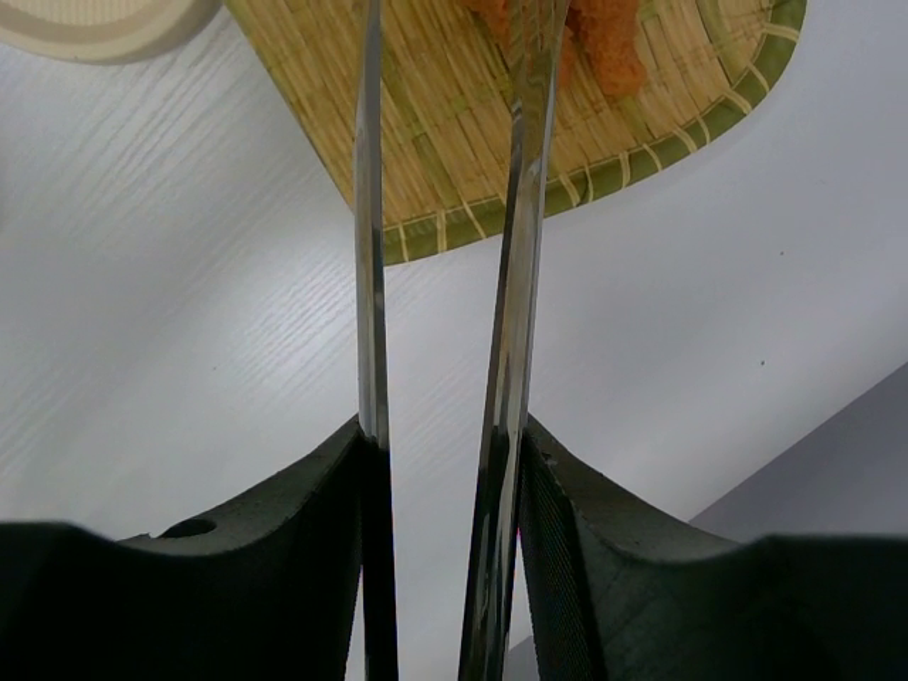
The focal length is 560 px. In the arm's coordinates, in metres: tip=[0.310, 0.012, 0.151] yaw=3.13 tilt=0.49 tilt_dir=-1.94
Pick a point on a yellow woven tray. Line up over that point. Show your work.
Yellow woven tray: at (714, 56)
Where the gripper would land: (391, 274)
Offset right in the picture ≈ 0.136 m
Offset up in the picture ≈ 0.099 m
Picture right, in the arm's axes = (cos(yaw), sin(yaw)) = (cos(3.13), sin(3.13)) = (-1.000, 0.012)
Picture up, in the arm's axes = (-sin(yaw), cos(yaw)) = (-0.012, -1.000)
Move = offset right × picture right + offset up × picture up = 0.136 × (-1.000, 0.012) + 0.099 × (-0.012, -1.000) = (-0.137, -0.097) m
Goal = tip + move = (0.310, 0.012) + (-0.137, -0.097) = (0.173, -0.085) m
Length of the move = √((-0.137)² + (-0.097)²) = 0.168 m
Lined up before moving (within 0.02 m)? 0.168 ≥ 0.02, so no
